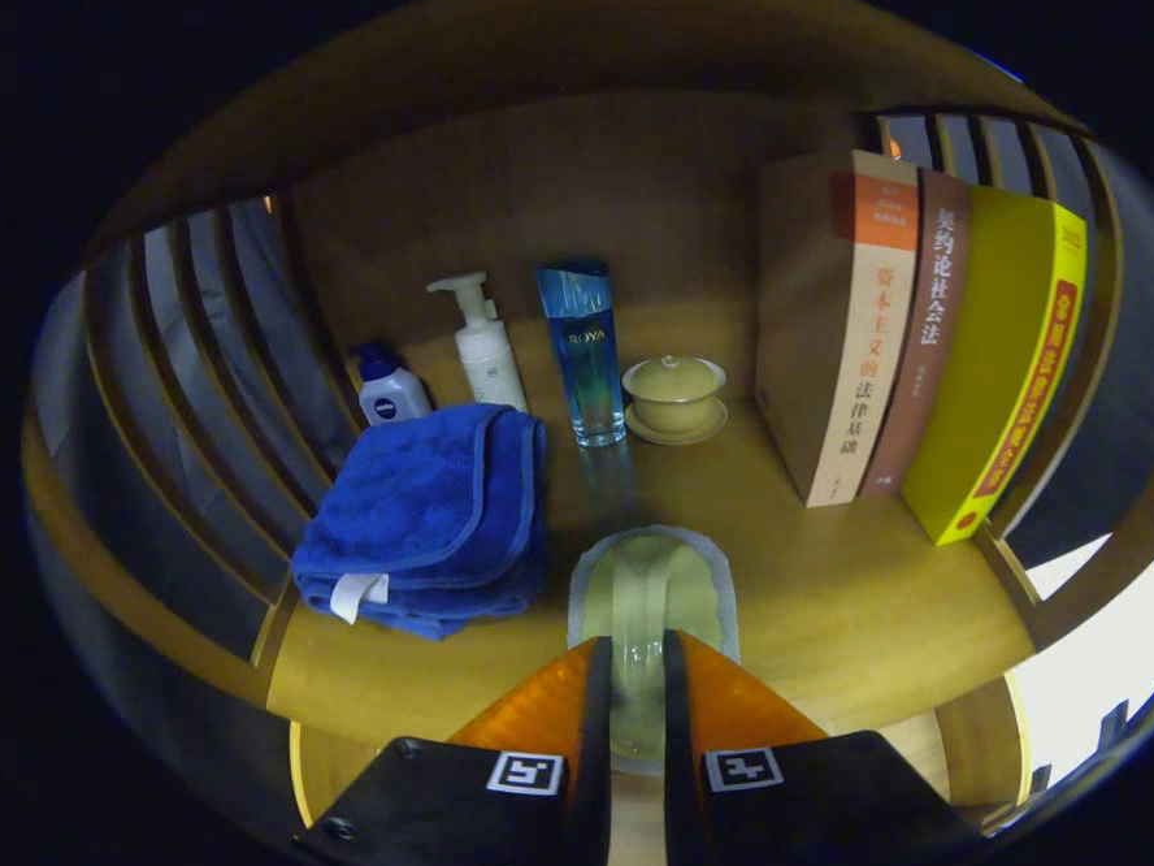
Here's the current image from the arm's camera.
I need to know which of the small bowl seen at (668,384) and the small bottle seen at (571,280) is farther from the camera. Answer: The small bowl.
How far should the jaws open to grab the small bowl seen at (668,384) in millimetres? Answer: Approximately 74 mm.
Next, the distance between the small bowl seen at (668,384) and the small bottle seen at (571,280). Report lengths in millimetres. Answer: Approximately 121 mm.
